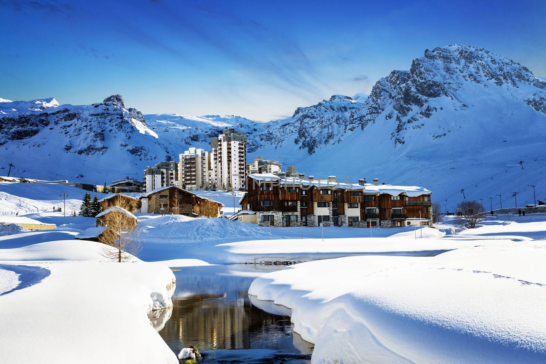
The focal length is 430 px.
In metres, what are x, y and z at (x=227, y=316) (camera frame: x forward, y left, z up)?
(21.09, 2.23, -6.54)

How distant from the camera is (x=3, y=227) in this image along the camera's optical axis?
59531 mm

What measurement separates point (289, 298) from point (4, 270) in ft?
62.4

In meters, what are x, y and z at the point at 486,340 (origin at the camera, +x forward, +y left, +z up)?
(8.36, -4.12, -3.06)

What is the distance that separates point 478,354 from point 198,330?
41.9 ft

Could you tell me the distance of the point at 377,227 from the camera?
74.5 m

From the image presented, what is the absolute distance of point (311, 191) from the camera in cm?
7550

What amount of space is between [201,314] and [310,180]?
56.9 metres

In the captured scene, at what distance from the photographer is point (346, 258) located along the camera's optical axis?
31.6 meters

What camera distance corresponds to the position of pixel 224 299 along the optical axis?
25.6 meters

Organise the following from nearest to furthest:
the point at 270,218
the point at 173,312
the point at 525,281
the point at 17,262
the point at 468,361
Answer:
the point at 468,361, the point at 525,281, the point at 173,312, the point at 17,262, the point at 270,218

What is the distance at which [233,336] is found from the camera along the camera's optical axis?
57.2ft

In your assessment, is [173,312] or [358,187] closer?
[173,312]

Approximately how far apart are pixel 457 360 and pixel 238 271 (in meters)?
31.7

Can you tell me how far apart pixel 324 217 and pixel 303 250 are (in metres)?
30.4

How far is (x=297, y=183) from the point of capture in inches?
2921

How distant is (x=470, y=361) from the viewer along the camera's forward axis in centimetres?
816

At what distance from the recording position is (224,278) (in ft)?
114

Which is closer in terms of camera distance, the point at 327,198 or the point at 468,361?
the point at 468,361

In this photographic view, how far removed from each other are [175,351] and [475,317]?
398 inches

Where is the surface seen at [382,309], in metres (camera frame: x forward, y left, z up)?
(11.30, -2.85, -3.33)

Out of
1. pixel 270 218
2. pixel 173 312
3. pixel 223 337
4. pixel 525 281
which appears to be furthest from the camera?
pixel 270 218

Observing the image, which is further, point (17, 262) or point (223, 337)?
point (17, 262)
